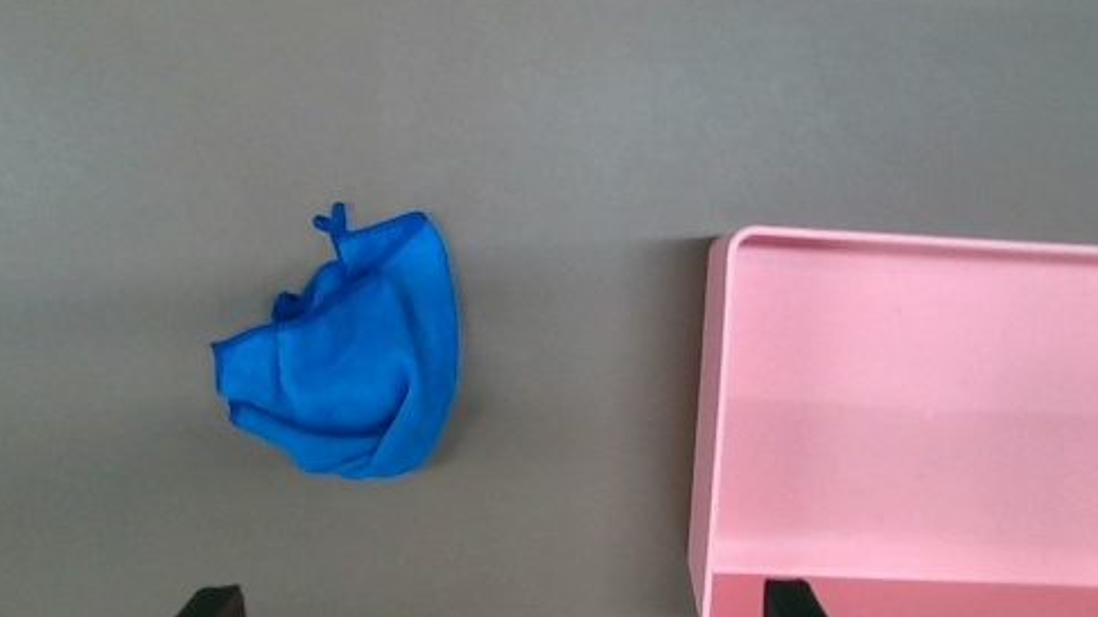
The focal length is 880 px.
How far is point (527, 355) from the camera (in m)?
0.563
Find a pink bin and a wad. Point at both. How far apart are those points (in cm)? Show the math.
Pink bin: at (703, 480), depth ≈ 51.9 cm
Wad: at (351, 353), depth ≈ 51.8 cm
Difference in the image plane ≈ 22.2 cm
Depth difference = 51.9 − 51.8 = 0.1 cm
Total distance = √(difference in the image plane² + depth difference²) = √(22.2² + 0.1²) = 22.2 cm
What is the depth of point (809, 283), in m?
0.554
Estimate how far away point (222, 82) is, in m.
0.540
